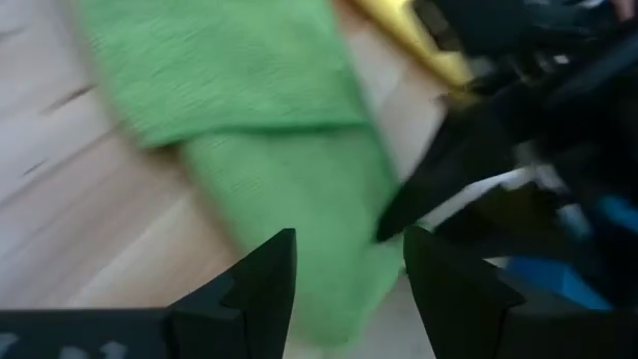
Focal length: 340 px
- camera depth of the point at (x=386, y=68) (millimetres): 238
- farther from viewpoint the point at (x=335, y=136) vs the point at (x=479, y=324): point at (x=335, y=136)
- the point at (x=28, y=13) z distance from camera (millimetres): 117
